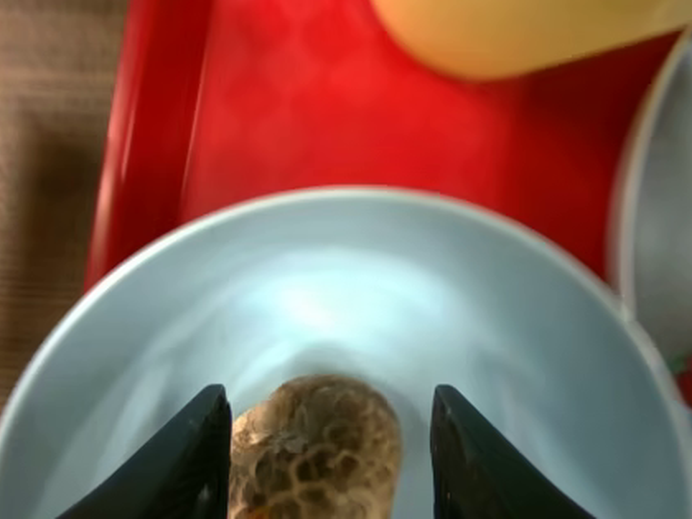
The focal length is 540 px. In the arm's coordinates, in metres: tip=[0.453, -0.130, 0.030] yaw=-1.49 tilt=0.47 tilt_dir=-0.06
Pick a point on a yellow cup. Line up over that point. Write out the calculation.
Yellow cup: pixel (504, 0)
Where the gripper would land: (323, 378)
Error right in the image ≈ 0.023 m
Error up in the image ≈ 0.066 m
Image right, in the arm's axes = (cos(yaw), sin(yaw)) = (cos(-1.49), sin(-1.49)) = (0.081, -0.997)
Image up, in the arm's axes = (-sin(yaw), cos(yaw)) = (0.997, 0.081)
Move = error right * image right + error up * image up = 0.023 * (0.081, -0.997) + 0.066 * (0.997, 0.081) = (0.068, -0.018) m
New position = tip + move = (0.453, -0.130) + (0.068, -0.018) = (0.521, -0.148) m
Length of the move = sqrt(0.068^2 + (-0.018)^2) = 0.070 m
Already lined up (within 0.02 m)? 0.070 >= 0.02, so no
